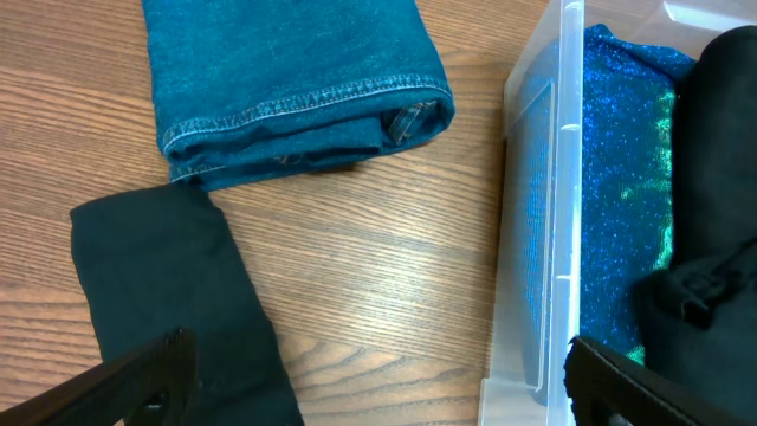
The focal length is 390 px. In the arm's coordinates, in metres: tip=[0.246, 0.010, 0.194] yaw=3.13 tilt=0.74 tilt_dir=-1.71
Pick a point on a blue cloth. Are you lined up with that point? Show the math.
Blue cloth: pixel (301, 88)
Spot straight below the gripper: (345, 330)
Offset right in the picture ≈ -0.039 m
Offset up in the picture ≈ 0.157 m
Picture right, in the arm's axes = (cos(yaw), sin(yaw)) = (cos(3.13), sin(3.13)) = (-1.000, 0.012)
Picture up, in the arm's axes = (-sin(yaw), cos(yaw)) = (-0.012, -1.000)
Move = offset right × picture right + offset up × picture up = -0.039 × (-1.000, 0.012) + 0.157 × (-0.012, -1.000) = (0.037, -0.157) m
Goal = tip + move = (0.246, 0.010) + (0.037, -0.157) = (0.283, -0.147) m
Length of the move = √(0.037² + (-0.157)²) = 0.161 m
Lined up (within 0.02 m)? 0.161 ≥ 0.02, so no
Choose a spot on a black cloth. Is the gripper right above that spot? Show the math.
Black cloth: pixel (159, 264)
Spot straight below the gripper: (345, 330)
Offset right in the picture ≈ -0.127 m
Offset up in the picture ≈ 0.041 m
Picture right, in the arm's axes = (cos(yaw), sin(yaw)) = (cos(3.13), sin(3.13)) = (-1.000, 0.012)
Picture up, in the arm's axes = (-sin(yaw), cos(yaw)) = (-0.012, -1.000)
Move = offset right × picture right + offset up × picture up = -0.127 × (-1.000, 0.012) + 0.041 × (-0.012, -1.000) = (0.127, -0.043) m
Goal = tip + move = (0.246, 0.010) + (0.127, -0.043) = (0.373, -0.033) m
Length of the move = √(0.127² + (-0.043)²) = 0.134 m
Lined up (within 0.02 m)? 0.134 ≥ 0.02, so no
